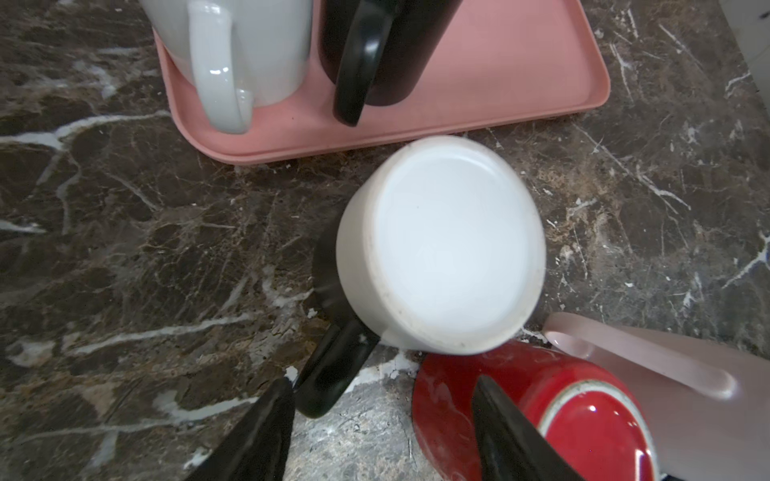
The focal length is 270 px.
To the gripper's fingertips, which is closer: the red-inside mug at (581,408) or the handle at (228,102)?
the red-inside mug
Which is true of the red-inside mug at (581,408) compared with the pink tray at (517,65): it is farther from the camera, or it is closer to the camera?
closer
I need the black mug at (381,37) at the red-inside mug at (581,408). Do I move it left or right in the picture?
right
